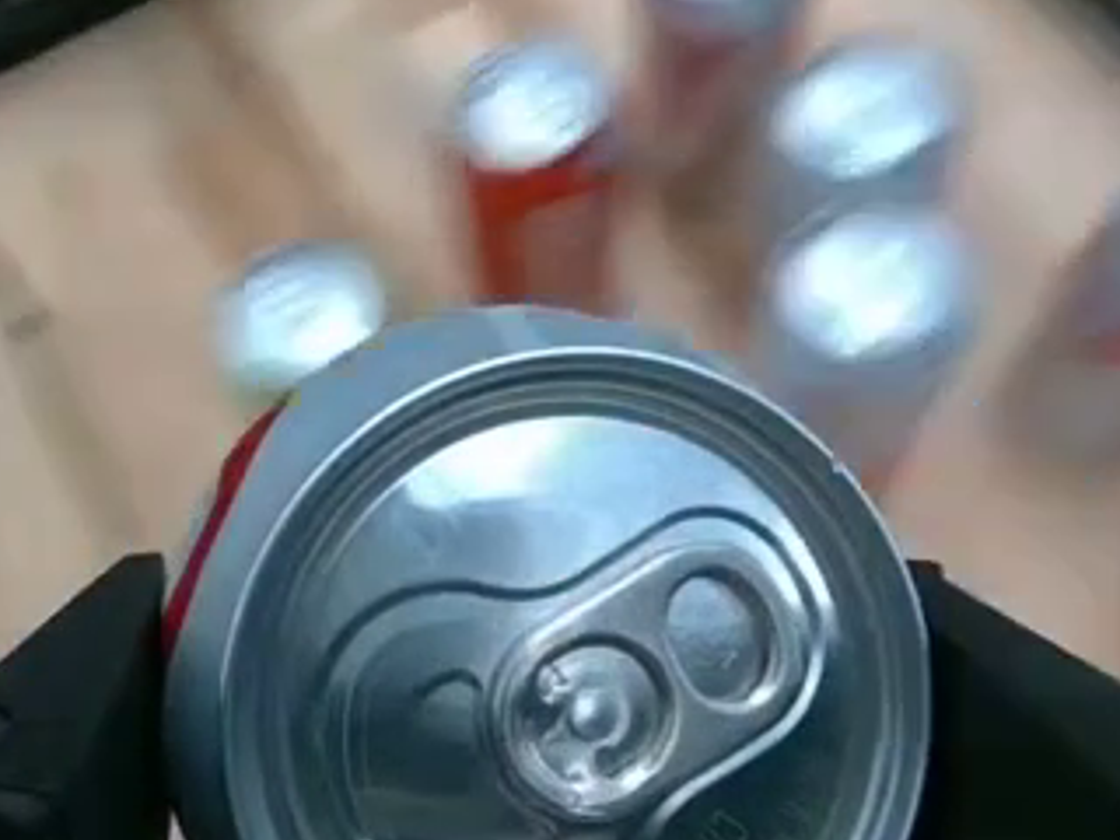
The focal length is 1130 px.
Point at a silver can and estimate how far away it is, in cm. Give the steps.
Position in the image: (869, 320)
Endpoints: (771, 270), (948, 377)
Size in pixels = sqrt((948 - 771)^2 + (377 - 270)^2) = 207 px
True size ≈ 6.2 cm
Depth = focal length * true size / size in pixels = 1130 * 6.2 / 207 = 33.8 cm
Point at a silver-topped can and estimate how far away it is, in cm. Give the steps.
Position in the image: (869, 120)
Endpoints: (766, 145), (965, 108)
Size in pixels = sqrt((965 - 766)^2 + (145 - 108)^2) = 202 px
True size ≈ 6.3 cm
Depth = focal length * true size / size in pixels = 1130 * 6.3 / 202 = 35.2 cm
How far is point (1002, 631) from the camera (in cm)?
8.7
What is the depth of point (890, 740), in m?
0.084
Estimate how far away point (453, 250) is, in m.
0.518
